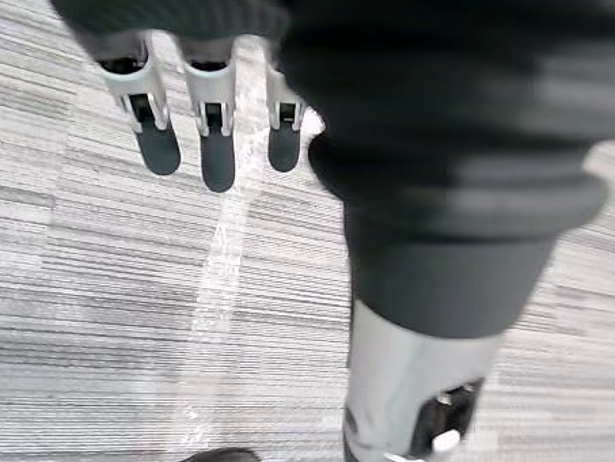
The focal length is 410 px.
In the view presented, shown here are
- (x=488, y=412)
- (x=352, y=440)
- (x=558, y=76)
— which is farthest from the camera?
(x=488, y=412)

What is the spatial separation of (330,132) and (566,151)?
0.033 metres

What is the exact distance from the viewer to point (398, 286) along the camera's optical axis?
0.227 ft

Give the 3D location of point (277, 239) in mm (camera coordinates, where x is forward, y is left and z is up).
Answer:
(617, 46, -13)

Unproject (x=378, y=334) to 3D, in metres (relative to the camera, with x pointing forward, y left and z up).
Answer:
(0.075, -0.013, -0.019)

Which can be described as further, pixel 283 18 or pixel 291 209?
pixel 291 209

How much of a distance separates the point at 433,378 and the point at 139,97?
0.123 metres

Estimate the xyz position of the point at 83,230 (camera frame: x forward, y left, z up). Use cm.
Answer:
(51.0, 28.7, 0.1)

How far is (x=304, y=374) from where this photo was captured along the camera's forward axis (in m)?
0.597

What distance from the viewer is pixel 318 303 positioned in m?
0.626

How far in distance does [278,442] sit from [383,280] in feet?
1.886

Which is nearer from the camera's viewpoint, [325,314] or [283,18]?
[283,18]

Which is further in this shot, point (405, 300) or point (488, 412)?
point (488, 412)

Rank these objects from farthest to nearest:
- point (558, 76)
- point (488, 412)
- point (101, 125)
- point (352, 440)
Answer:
point (488, 412) > point (101, 125) > point (352, 440) > point (558, 76)

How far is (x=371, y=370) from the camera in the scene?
8.0 centimetres

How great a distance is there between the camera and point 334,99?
63 mm

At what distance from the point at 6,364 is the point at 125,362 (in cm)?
13.1

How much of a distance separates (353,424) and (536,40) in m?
0.078

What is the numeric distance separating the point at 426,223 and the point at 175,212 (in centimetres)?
53.8

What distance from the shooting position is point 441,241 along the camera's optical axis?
0.064 m

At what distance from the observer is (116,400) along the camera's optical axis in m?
0.492

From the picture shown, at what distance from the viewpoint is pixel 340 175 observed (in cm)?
6.6

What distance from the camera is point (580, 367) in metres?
0.864
